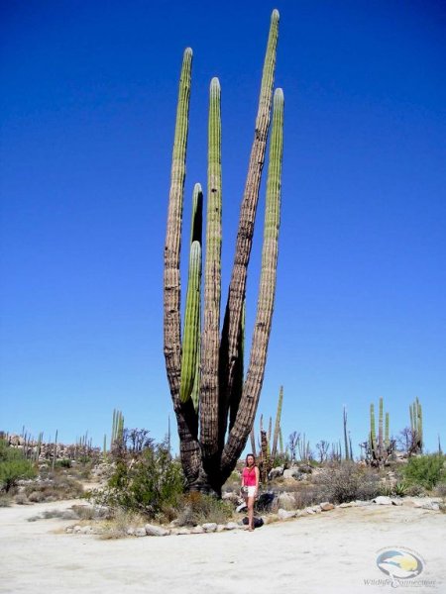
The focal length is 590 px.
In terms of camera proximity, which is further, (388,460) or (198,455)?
(388,460)

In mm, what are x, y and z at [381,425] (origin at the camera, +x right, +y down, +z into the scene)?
(7528, 6112, 28078)

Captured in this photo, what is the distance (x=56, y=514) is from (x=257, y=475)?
578 cm

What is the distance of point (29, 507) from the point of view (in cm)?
1720

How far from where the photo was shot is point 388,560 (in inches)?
246

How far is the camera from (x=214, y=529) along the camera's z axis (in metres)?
9.32

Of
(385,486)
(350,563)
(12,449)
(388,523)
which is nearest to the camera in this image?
(350,563)

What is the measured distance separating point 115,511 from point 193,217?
6146 millimetres

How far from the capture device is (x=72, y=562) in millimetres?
6961

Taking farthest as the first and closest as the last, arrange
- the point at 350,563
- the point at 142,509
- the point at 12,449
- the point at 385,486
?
the point at 12,449 → the point at 385,486 → the point at 142,509 → the point at 350,563

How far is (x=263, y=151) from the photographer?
12078 mm

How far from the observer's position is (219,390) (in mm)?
11539

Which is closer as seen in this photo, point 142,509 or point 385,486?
point 142,509

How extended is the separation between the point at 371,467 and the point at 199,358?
57.2 ft

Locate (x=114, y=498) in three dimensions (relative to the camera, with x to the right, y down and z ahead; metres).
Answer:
(-2.06, 3.83, 11.19)

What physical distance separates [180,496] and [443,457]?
34.7ft

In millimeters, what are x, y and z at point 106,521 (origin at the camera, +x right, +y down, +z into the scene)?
(-2160, 4164, 10938)

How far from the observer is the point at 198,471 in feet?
36.6

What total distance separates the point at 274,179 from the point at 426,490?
28.3 feet

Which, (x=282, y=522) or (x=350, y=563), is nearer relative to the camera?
(x=350, y=563)

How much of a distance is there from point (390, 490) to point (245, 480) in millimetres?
4011

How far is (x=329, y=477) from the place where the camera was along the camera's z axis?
40.0 feet

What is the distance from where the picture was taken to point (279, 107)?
40.5ft
